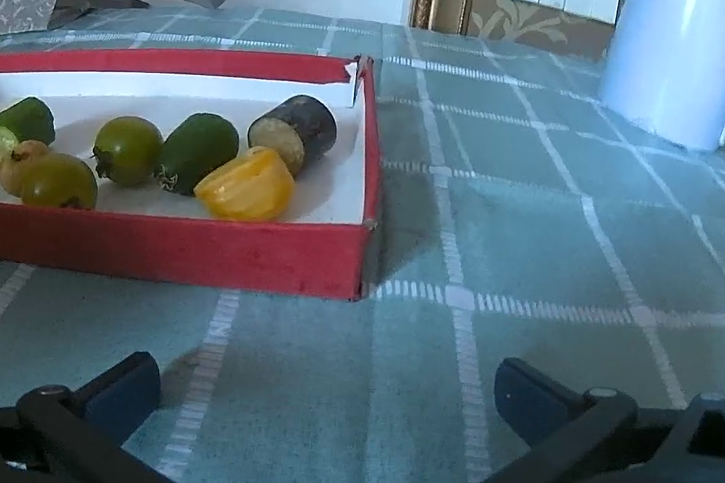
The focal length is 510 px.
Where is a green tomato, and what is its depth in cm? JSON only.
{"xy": [128, 145], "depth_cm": 22.5}
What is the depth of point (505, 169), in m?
0.298
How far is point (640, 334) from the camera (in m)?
0.188
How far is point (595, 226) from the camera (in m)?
0.255
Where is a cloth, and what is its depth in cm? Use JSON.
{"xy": [545, 231], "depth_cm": 24.7}
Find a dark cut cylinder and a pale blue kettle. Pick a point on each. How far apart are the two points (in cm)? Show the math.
Dark cut cylinder: pixel (302, 130), depth ≈ 24.2 cm
Pale blue kettle: pixel (681, 47), depth ≈ 36.2 cm
Gap in the image plane ≈ 36.2 cm
Depth gap = 36.2 − 24.2 = 12.0 cm
Total distance = √(gap in the image plane² + depth gap²) = √(36.2² + 12.0²) = 38.1 cm
